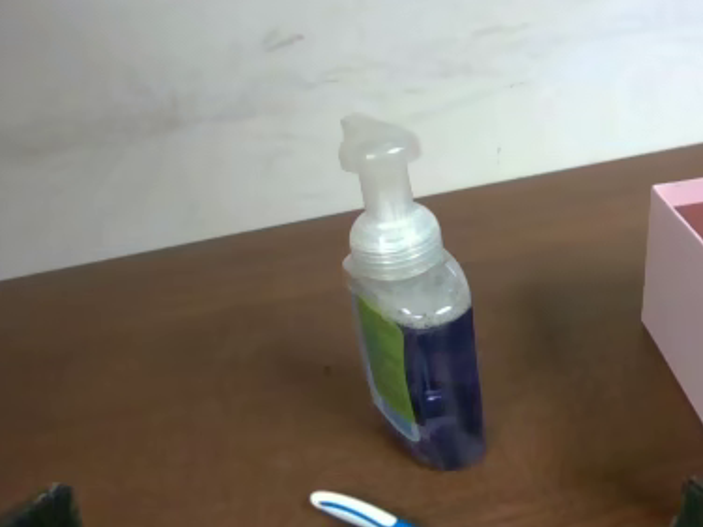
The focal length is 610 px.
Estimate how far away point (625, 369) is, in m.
0.359
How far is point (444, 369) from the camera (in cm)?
27.8
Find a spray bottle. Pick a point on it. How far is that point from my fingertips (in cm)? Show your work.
Where the fingertips would meet: pixel (377, 515), depth ≈ 9.5 cm
Spray bottle: pixel (412, 301), depth ≈ 26.3 cm
Forward = object depth − fingertip depth = 26.3 − 9.5 = 16.8 cm
Right of the fingertips ≈ 1.3 cm
Down from the fingertips ≈ -3.3 cm
Total distance = √(forward² + right² + down²) = √(16.8² + 1.3² + (-3.3)²) = 17.2 cm
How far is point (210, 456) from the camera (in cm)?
35.9
